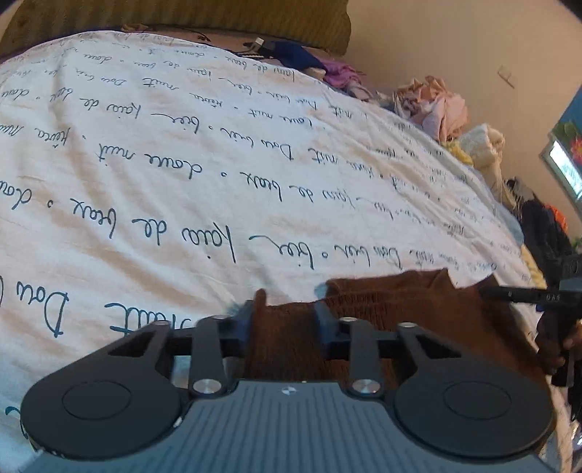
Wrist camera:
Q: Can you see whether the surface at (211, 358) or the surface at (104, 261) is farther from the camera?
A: surface at (104, 261)
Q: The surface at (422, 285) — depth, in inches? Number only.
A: 9
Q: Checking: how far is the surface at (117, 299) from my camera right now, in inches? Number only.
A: 5
